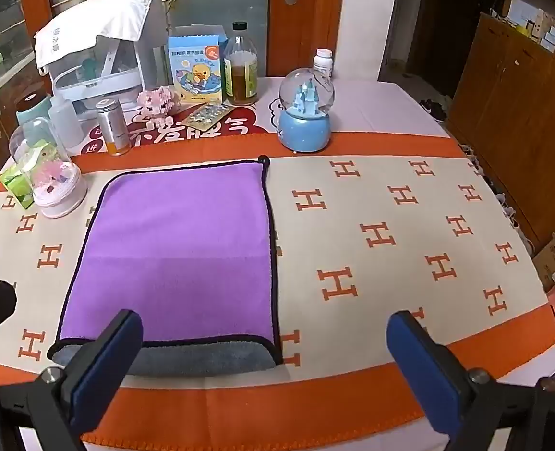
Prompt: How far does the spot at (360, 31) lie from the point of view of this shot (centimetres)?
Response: 68.4 centimetres

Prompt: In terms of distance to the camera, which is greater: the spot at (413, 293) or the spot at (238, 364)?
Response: The spot at (413, 293)

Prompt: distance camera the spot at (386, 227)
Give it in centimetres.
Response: 44.1 centimetres

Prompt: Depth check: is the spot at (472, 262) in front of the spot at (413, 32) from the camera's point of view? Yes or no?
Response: Yes

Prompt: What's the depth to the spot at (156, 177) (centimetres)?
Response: 47.4 centimetres

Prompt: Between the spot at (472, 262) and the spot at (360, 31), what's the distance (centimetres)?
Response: 67.9 centimetres

